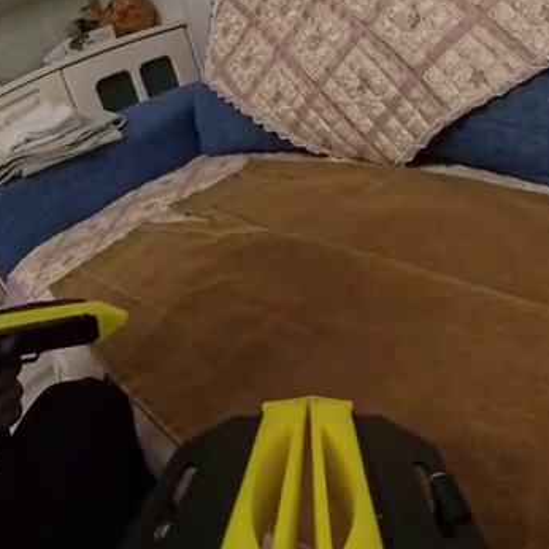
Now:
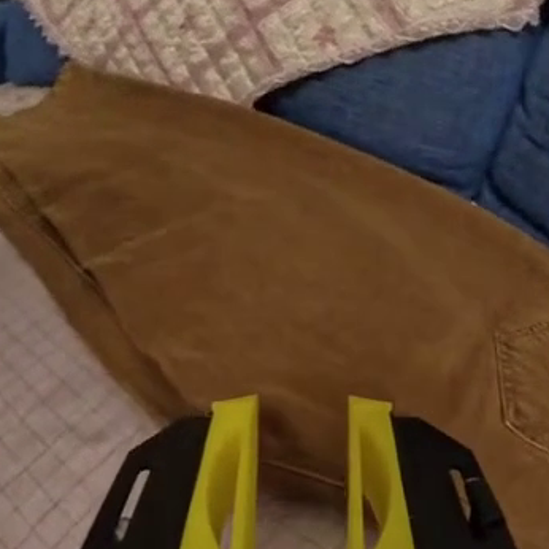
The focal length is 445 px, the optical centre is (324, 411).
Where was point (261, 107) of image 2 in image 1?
[435, 142]
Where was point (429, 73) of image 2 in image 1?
out of view
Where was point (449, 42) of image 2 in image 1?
out of view
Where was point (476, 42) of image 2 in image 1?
out of view
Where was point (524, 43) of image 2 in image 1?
out of view
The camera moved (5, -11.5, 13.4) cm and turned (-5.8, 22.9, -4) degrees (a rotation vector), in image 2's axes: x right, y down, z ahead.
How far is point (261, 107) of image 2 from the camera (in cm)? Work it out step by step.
In image 1: (435, 142)
Lens distortion: too large to triangulate
Depth: about 53.2 cm
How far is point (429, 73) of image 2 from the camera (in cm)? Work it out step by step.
In image 1: out of view, so can't triangulate
Depth: about 44.0 cm
